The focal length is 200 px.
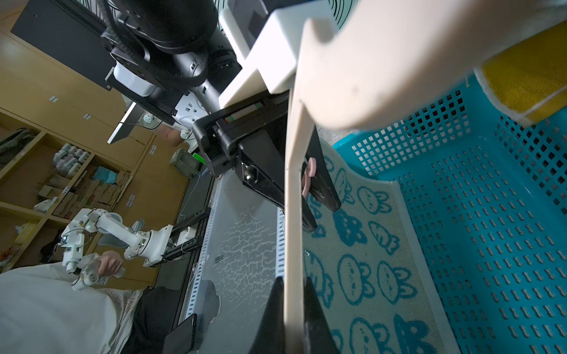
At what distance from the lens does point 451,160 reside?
1.085 ft

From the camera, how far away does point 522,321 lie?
215 millimetres

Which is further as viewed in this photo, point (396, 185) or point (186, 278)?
point (186, 278)

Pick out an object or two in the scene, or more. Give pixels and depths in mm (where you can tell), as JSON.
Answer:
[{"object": "pink clothespin", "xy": [310, 167], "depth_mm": 155}, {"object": "peach hanger", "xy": [292, 198]}]

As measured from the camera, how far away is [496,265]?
0.816 feet

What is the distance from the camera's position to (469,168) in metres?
0.310

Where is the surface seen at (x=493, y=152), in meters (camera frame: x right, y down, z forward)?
(0.307, -0.032, 0.298)

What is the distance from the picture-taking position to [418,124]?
1.065 feet

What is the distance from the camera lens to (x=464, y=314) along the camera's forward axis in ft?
0.806

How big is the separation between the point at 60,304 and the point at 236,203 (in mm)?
754

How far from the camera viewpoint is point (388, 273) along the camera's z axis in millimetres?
262

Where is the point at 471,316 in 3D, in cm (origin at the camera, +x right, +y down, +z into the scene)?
(22.1, 16.1, 24.0)

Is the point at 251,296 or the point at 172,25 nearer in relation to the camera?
the point at 172,25

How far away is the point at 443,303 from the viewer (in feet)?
0.867

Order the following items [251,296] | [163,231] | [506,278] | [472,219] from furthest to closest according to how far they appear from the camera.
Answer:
[163,231], [251,296], [472,219], [506,278]

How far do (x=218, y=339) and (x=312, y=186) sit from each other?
50.5 centimetres

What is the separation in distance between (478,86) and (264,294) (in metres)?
0.510
